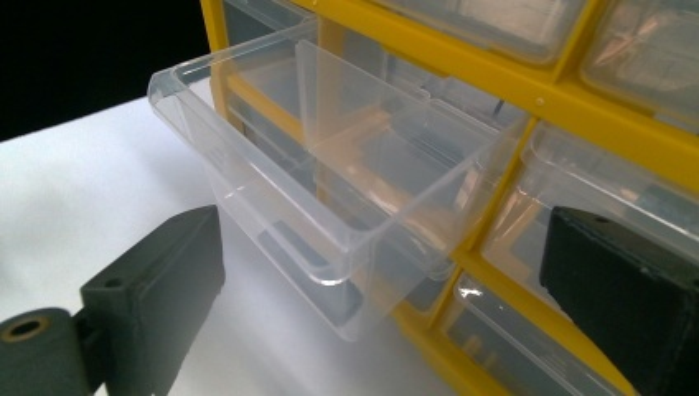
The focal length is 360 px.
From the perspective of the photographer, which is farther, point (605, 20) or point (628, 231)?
point (605, 20)

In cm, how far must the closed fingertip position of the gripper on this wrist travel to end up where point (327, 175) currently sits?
15.7

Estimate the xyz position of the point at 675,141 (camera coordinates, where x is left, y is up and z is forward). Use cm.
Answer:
(-9.5, 1.6, 10.4)

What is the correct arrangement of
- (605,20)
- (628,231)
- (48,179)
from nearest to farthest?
(628,231), (605,20), (48,179)

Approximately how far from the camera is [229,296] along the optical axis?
0.291 m

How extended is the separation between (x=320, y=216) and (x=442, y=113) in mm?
92

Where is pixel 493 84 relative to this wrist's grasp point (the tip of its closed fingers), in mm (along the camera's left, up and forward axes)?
(-46, 49, 23)

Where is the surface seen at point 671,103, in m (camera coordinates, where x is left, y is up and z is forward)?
(-0.096, 0.028, 0.106)

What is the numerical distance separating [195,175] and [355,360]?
0.255 m

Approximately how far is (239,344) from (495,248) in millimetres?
196

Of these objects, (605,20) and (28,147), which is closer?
(605,20)

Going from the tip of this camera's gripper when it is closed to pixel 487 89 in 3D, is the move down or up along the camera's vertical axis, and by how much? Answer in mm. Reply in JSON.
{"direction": "up", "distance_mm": 48}

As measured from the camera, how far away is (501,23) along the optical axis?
0.130 meters

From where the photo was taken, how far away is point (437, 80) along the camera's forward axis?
163 mm

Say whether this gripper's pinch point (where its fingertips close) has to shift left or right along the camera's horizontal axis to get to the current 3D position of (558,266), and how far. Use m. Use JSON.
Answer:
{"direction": "right", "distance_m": 0.043}

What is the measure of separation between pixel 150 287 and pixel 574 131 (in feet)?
0.432

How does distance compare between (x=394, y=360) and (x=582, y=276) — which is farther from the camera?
(x=394, y=360)

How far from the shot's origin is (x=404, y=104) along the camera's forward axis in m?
0.173

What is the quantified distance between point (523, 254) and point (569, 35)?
96 mm

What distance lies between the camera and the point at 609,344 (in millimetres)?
76

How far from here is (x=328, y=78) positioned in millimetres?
191

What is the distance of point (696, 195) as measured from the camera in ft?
0.351

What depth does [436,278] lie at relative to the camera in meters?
0.219

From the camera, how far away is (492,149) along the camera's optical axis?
5.16 inches

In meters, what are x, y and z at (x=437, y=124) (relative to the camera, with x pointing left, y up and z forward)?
(-0.042, 0.034, 0.170)

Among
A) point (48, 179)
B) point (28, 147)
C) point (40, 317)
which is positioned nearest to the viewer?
point (40, 317)

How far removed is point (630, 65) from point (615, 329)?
0.270 feet
